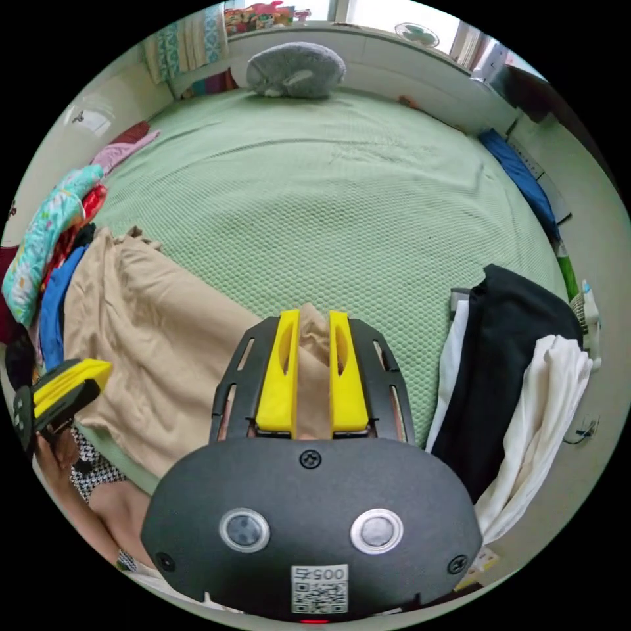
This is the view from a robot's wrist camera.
The spot at pixel (282, 307) sits 20 centimetres from the camera.
The camera sees the spot at pixel (247, 197) at a depth of 23 centimetres.
The distance separating the spot at pixel (327, 275) and the spot at pixel (202, 350) is roughly 16 centimetres.
In this image, the depth of the spot at pixel (327, 275) is roughly 21 centimetres.
The range from the camera to the spot at pixel (171, 245) is 20 centimetres.
